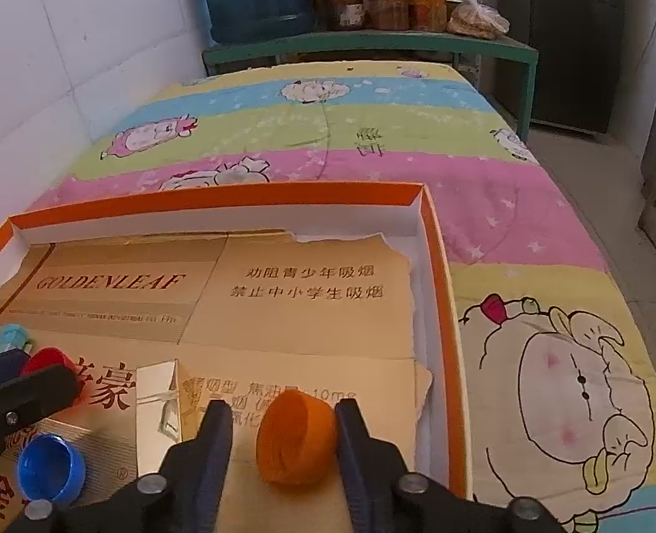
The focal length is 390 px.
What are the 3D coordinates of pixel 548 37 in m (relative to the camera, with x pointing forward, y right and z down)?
(1.362, 1.062, -1.103)

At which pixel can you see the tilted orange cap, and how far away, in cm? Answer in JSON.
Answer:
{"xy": [295, 438], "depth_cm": 10.7}

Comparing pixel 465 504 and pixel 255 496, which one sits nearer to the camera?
pixel 465 504

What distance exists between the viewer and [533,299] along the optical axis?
178 millimetres

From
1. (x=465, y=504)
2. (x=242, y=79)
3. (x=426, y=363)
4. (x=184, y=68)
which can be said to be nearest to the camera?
(x=465, y=504)

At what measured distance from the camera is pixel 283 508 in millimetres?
109

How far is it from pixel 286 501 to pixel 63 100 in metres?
0.505

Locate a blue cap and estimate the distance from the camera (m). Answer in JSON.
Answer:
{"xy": [51, 467], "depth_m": 0.110}

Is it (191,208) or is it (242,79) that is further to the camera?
(242,79)

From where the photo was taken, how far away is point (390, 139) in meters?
0.317

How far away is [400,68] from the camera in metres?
0.525

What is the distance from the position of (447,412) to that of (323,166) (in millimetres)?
215

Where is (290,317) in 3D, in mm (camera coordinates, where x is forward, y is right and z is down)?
(170, -17, 23)

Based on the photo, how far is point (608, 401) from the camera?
0.130 m

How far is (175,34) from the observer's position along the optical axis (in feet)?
2.152

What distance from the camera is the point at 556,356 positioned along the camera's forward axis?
151 millimetres

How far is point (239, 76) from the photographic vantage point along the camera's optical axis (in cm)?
56.1

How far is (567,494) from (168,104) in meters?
0.597
